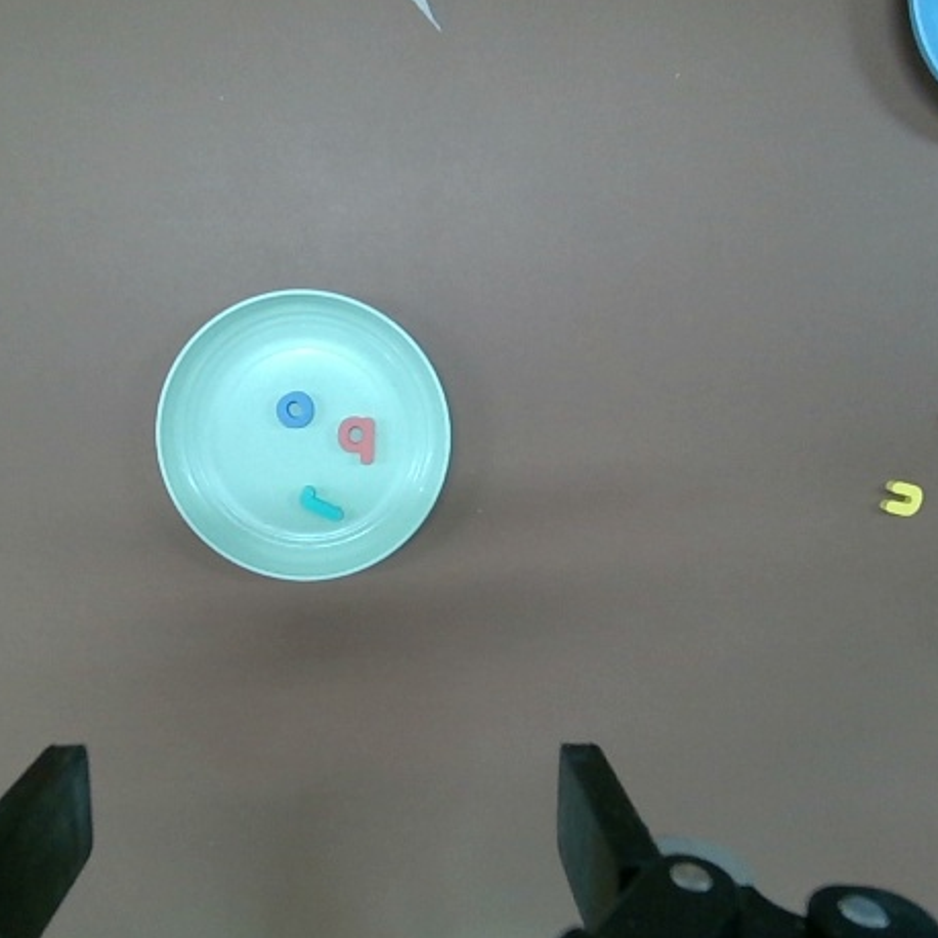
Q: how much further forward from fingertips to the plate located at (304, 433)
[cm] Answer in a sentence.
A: Counting only the direction the gripper points, the plate located at (304, 433) is ahead of the jaw tips by 39.2 cm.
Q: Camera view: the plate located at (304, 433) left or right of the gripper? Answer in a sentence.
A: To grasp the plate located at (304, 433), the jaws have to slide left.
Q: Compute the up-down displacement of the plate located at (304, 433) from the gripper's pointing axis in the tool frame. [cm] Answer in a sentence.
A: To bring the jaws onto the plate located at (304, 433) vertically in the wrist view, the gripper should travel 4.8 cm up.
